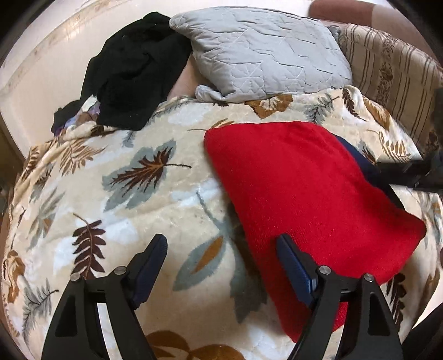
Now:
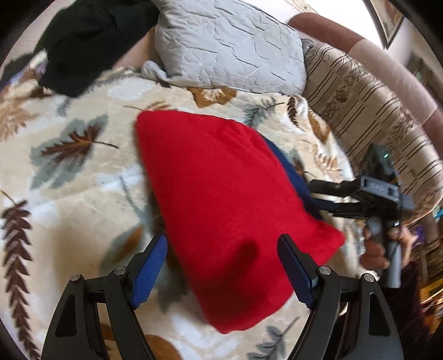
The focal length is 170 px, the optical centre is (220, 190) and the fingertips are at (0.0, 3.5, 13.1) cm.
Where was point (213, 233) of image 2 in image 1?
[292, 235]
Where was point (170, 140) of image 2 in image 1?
[240, 150]
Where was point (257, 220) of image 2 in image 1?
[337, 217]
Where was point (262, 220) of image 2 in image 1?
[341, 217]
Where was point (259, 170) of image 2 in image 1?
[331, 167]
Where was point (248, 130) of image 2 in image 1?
[314, 128]
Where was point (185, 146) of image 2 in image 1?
[255, 152]
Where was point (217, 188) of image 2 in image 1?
[293, 190]
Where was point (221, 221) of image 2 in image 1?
[300, 222]
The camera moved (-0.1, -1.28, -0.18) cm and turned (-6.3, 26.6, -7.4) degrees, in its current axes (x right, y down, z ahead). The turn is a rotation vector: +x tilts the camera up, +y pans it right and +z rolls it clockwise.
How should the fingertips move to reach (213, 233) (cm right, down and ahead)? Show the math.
Same point in image 1: (292, 235)
Lens distortion: too large to triangulate
Depth by eye: about 13.1 cm
Right of the camera = (x - centre x) * depth / focal length = (213 - 220) * 13.1 / 170 = -0.5 cm
Down from the camera = (y - centre y) * depth / focal length = (233 - 190) * 13.1 / 170 = 3.3 cm
Offset = (right, down, depth) - fingertips = (-0.5, 3.3, 13.1) - (0.0, 3.5, 13.1) = (-0.5, -0.2, 0.0) cm
Between the fingers? yes
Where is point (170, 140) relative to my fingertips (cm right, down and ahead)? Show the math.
Same point in image 1: (240, 150)
Lens distortion: too large to triangulate
Depth by eye: about 18.3 cm
Right of the camera: about -5.8 cm
Down from the camera: about -5.8 cm
Offset = (right, down, depth) - fingertips = (-5.8, -5.8, 18.3) - (0.0, 3.5, 13.1) = (-5.8, -9.3, 5.2) cm
Between the fingers? no
